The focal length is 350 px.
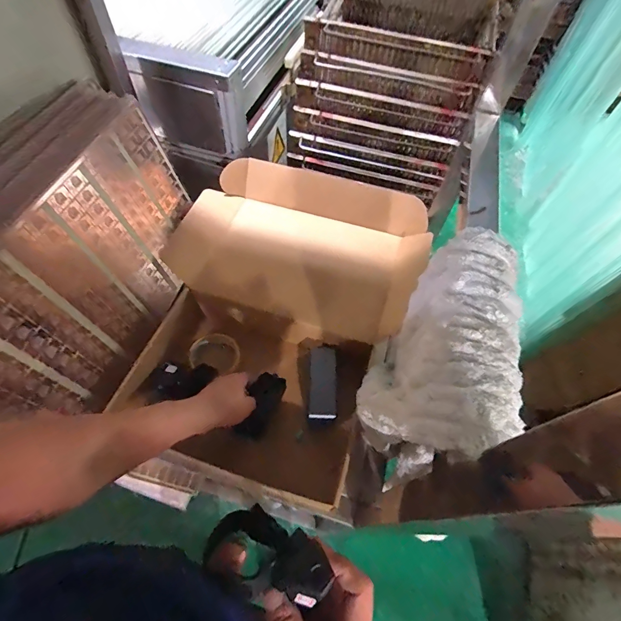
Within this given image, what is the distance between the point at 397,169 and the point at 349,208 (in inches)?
9.31

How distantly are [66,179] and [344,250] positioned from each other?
1.559 ft

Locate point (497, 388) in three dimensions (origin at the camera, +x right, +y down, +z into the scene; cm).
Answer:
(13.6, 5.7, 25.8)

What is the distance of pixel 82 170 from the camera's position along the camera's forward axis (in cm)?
50.1

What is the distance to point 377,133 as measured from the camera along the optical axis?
2.781 feet

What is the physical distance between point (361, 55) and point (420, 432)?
844 mm

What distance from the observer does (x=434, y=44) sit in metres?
0.736

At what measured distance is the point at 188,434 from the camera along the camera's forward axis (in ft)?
1.529

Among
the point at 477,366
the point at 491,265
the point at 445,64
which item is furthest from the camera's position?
the point at 445,64

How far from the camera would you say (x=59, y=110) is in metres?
0.531

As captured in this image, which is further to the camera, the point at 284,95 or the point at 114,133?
the point at 284,95

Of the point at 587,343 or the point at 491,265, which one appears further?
the point at 587,343

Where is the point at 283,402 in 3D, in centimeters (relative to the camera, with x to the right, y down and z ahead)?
(-4.6, 15.7, 60.4)

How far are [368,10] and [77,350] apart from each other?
1.162 meters

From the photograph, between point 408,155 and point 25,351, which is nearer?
point 25,351

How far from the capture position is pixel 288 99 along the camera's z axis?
1.004m

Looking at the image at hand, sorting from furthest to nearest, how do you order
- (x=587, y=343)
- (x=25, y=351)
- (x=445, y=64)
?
(x=587, y=343)
(x=445, y=64)
(x=25, y=351)

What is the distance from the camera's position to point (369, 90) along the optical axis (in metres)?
0.799

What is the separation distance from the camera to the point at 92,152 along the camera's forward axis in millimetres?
530

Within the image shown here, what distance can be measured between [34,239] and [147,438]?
29.2 centimetres

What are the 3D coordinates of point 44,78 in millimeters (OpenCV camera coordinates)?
(-668, -582, 889)

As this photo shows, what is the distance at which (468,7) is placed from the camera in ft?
3.089

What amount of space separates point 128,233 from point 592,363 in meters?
1.145
